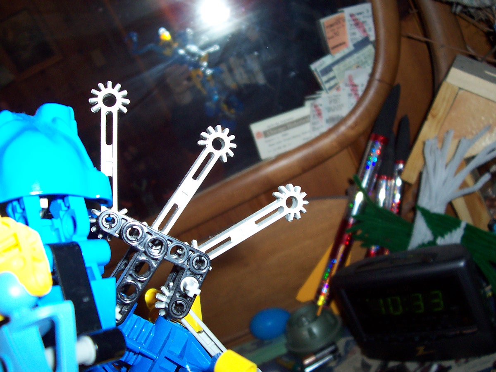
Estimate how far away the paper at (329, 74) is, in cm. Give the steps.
Edge pixels: (312, 71), (353, 47)
Real span ~ 6.3 cm
Span in the image = sqrt((353 - 312)**2 + (71 - 47)**2) = 48 px
Focal length ~ 530 px
Depth = focal length * real span / span in the image = 530 * 6.3 / 48 = 69.6 cm
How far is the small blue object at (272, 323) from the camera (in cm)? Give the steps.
Edge pixels: (249, 323), (286, 323)
Real span ~ 5.2 cm
Span in the image = 286 - 249 = 37 px
Depth = focal length * real span / span in the image = 530 * 5.2 / 37 = 74.5 cm
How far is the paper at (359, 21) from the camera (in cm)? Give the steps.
Edge pixels: (366, 2), (372, 41)
Real span ~ 5.1 cm
Span in the image = sqrt((372 - 366)**2 + (41 - 2)**2) = 39 px
Depth = focal length * real span / span in the image = 530 * 5.1 / 39 = 69.3 cm
